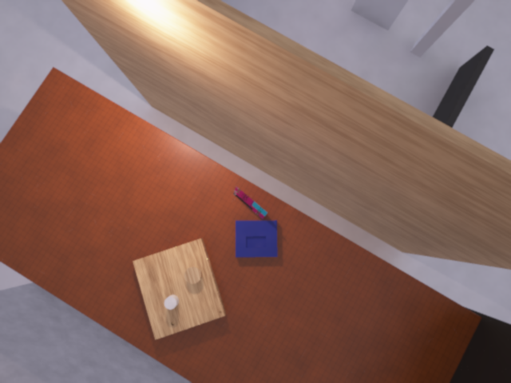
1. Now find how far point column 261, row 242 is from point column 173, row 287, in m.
0.266 meters.
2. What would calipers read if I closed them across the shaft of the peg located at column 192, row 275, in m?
0.044 meters.
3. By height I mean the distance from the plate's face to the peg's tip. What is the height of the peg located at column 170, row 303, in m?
0.026 meters.
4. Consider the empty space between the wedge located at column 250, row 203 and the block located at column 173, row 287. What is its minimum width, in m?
0.150 meters.
